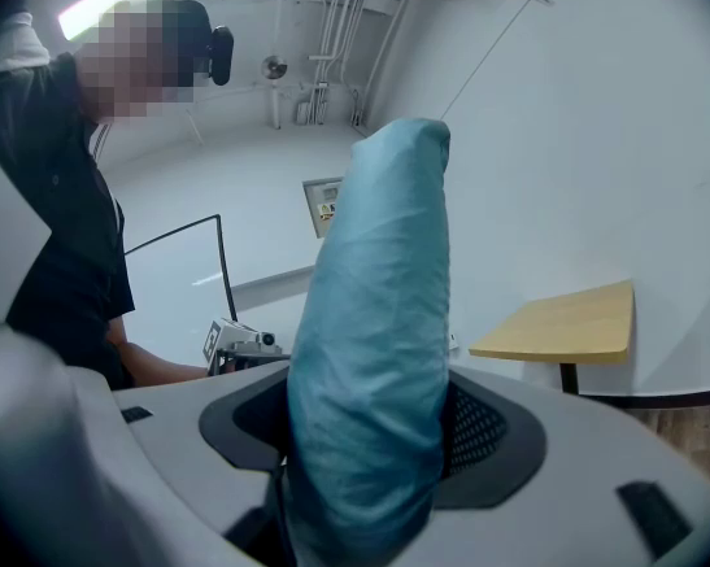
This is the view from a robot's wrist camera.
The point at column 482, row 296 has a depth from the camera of 130.4 cm.
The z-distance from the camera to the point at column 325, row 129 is 171.6 cm.
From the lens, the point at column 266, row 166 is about 150.2 cm away.
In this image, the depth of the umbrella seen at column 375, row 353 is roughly 6.0 cm.
